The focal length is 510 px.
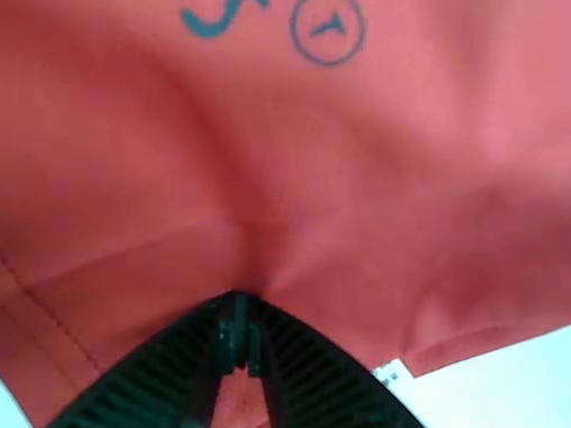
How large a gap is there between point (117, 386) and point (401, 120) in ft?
0.29

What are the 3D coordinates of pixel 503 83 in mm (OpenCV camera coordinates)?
(56, -34, 135)

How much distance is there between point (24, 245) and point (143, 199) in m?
0.03

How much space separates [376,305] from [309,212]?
0.04 m

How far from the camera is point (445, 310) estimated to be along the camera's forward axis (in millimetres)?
161

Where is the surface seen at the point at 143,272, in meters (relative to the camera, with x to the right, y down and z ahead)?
(-0.035, 0.014, 0.125)

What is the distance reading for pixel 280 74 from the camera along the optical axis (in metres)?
0.12

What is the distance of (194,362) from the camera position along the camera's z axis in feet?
0.33

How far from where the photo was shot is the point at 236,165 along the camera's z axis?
123 millimetres

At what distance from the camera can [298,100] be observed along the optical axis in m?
0.12

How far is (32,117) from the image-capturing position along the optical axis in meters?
0.11

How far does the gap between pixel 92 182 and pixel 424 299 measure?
0.336 feet

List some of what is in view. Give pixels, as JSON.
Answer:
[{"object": "teal marking", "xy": [326, 26]}]

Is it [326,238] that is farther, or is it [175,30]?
[326,238]

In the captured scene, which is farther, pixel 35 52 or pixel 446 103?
pixel 446 103

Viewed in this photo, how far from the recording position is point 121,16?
10.3cm

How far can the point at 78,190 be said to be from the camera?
0.372 ft

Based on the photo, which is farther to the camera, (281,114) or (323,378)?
(281,114)
